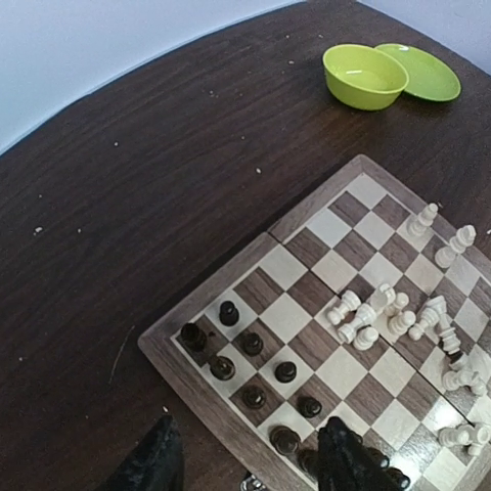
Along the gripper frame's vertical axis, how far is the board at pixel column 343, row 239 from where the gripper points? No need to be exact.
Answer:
2 cm down
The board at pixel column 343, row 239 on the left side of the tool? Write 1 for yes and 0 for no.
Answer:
0
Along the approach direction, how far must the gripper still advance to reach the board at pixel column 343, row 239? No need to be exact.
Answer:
21 cm
